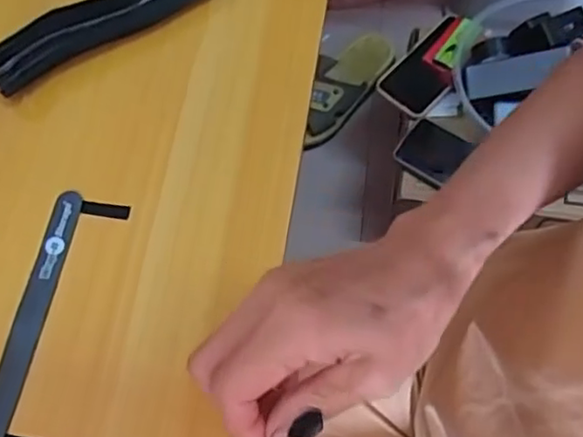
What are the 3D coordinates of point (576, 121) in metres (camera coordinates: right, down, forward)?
(0.142, -0.048, 0.315)

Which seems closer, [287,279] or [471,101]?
[287,279]

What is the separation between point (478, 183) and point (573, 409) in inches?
4.31

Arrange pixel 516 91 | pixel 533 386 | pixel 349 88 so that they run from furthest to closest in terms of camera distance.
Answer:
1. pixel 349 88
2. pixel 516 91
3. pixel 533 386

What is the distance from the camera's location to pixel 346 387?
24.8 centimetres

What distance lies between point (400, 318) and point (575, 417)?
0.099m

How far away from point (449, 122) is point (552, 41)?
0.157 meters

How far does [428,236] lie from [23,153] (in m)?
0.345

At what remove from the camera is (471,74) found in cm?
78.8

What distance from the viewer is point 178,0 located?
494mm

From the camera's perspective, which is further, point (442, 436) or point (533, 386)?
point (442, 436)

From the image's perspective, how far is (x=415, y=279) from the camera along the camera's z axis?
0.253 metres

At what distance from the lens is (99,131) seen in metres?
0.495

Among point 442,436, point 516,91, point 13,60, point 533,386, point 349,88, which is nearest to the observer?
point 533,386

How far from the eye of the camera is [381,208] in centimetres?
100.2

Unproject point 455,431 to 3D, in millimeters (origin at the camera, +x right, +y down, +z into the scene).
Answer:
(95, 124, 362)

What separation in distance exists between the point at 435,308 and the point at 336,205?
72.9 cm

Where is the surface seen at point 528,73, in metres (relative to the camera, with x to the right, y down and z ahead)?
(0.289, -0.177, 0.771)

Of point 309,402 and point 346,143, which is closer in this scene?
point 309,402

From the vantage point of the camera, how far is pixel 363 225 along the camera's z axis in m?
0.982

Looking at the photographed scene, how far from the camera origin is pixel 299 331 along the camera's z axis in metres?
0.235

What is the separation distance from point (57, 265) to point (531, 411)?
311 millimetres

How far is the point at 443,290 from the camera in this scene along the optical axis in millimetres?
255
